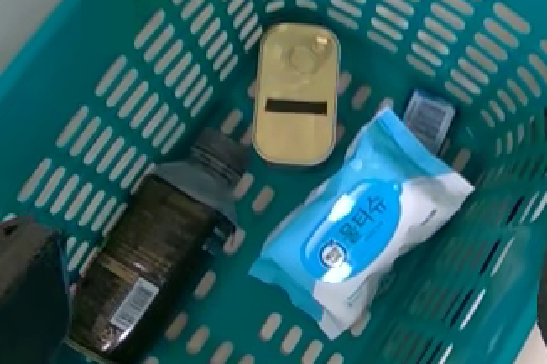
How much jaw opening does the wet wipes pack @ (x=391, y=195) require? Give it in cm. About 7 centimetres
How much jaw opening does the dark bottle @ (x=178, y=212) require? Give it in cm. About 6 centimetres
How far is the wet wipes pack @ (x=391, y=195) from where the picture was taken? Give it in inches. About 17 inches
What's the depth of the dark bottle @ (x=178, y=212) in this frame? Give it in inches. About 16 inches
